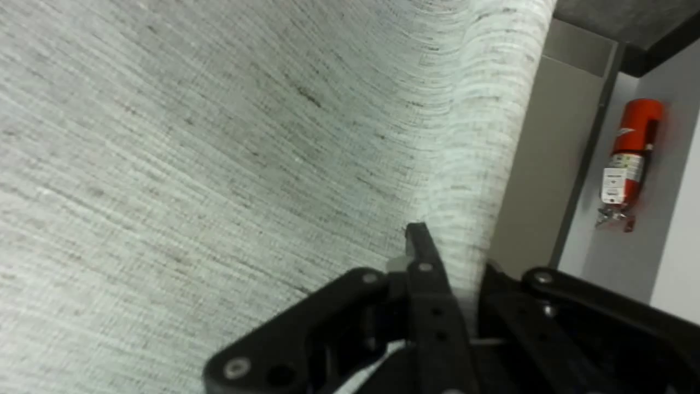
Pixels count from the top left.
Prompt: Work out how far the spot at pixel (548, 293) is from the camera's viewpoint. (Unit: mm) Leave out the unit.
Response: 114

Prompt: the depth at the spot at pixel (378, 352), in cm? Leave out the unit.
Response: 12.3

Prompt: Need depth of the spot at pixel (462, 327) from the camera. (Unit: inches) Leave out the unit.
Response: 3.7

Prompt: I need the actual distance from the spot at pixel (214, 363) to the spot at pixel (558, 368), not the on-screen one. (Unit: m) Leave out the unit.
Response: 0.070

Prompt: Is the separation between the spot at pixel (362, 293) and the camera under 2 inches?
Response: No

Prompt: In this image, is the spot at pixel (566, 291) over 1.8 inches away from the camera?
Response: Yes

